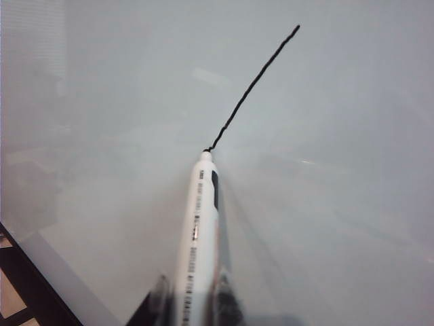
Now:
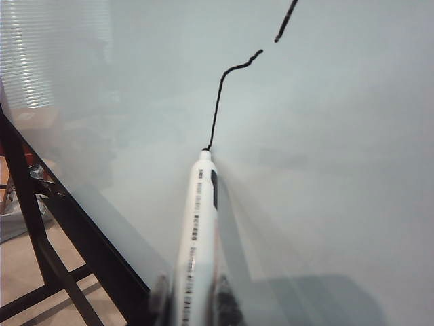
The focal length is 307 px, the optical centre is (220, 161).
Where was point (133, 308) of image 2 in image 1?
out of view
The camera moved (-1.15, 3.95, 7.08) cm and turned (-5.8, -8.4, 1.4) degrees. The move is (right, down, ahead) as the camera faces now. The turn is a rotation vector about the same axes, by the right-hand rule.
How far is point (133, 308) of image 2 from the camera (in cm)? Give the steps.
Match in image 1: out of view, so can't triangulate
Depth ≈ 35.8 cm
